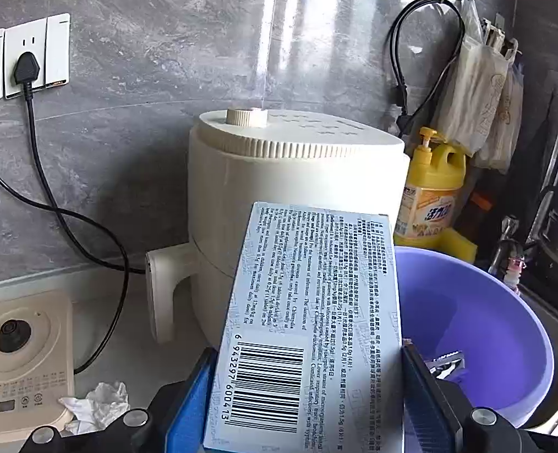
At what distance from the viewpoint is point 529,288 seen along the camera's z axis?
539 mm

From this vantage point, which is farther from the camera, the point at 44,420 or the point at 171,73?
the point at 171,73

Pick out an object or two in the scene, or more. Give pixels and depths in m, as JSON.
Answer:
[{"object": "medicine carton", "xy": [308, 332], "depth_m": 0.107}]

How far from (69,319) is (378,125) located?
557mm

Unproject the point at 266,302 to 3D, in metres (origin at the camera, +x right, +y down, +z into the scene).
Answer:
(-0.005, 0.026, 0.116)

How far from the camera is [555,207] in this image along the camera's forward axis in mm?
548

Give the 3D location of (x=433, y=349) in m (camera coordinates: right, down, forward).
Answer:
(0.165, 0.129, 0.318)

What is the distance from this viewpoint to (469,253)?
0.576m

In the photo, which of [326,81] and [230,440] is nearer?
[230,440]

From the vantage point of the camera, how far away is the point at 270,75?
0.437 meters

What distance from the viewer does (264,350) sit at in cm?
10.3

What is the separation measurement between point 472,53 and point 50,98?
66.0 centimetres

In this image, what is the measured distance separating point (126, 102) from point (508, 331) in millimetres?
482

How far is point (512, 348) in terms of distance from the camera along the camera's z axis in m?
0.228

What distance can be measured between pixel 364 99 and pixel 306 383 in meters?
0.510

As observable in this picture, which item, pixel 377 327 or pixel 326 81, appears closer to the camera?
pixel 377 327

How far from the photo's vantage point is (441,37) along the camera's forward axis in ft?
1.676

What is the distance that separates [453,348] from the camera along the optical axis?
299 millimetres
